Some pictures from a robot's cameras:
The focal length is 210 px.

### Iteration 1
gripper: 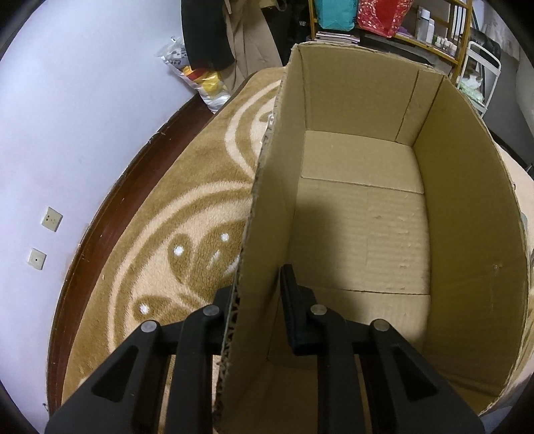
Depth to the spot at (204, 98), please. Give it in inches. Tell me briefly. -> Roughly 34.7 in from the viewpoint.
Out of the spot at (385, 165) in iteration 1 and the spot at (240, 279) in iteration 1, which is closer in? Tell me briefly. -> The nearer one is the spot at (240, 279) in iteration 1.

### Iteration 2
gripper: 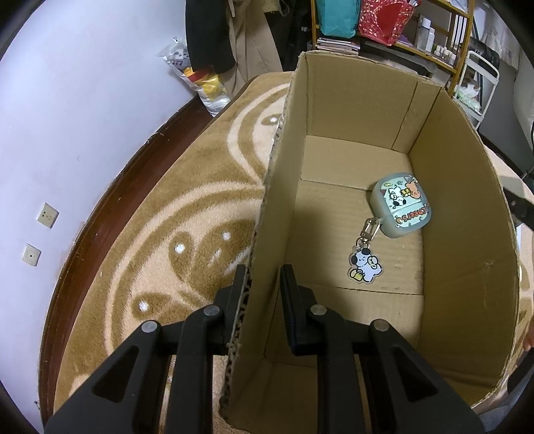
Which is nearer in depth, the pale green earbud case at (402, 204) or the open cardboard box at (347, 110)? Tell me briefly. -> The pale green earbud case is closer.
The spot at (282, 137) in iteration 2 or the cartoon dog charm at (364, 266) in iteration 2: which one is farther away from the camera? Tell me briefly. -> The cartoon dog charm at (364, 266) in iteration 2 is farther.
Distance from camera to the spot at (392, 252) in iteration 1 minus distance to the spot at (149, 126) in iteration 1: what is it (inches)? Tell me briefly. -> Close to -26.2 in.
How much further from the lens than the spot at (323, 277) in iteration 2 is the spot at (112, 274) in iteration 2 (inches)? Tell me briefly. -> About 1.5 in.
